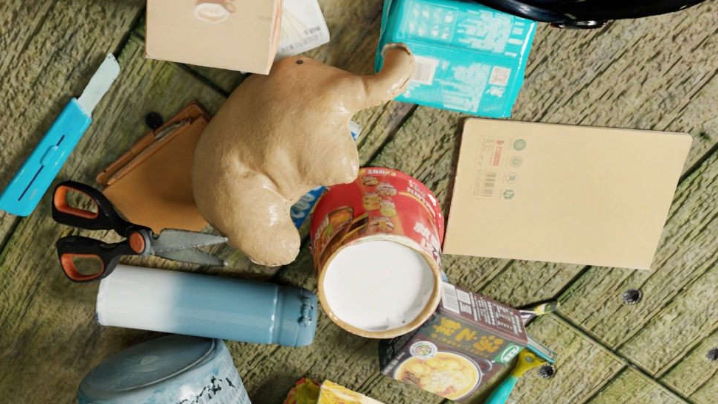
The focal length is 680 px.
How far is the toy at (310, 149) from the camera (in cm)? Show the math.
Edge pixels: (403, 46), (246, 255)
Physical size ~ 21.8 cm
Apparent size = sqrt((403 - 246)**2 + (255 - 46)**2) = 261 px
Distance from the camera = focal length * physical size / apparent size = 680 * 21.8 / 261 = 56.8 cm
